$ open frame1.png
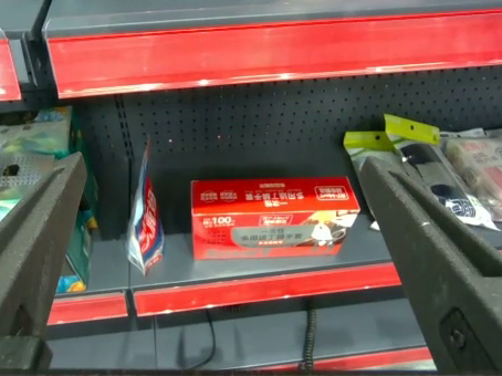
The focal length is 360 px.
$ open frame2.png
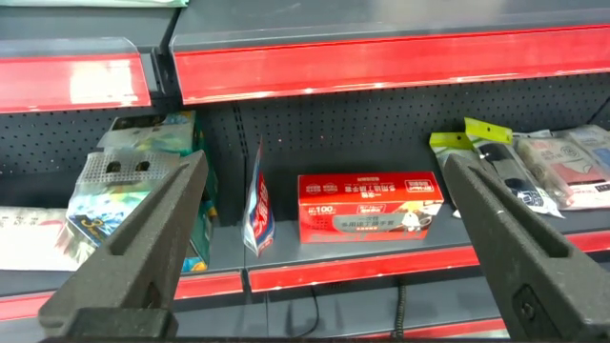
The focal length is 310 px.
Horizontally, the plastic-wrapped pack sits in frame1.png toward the right.
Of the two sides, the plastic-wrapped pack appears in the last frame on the right.
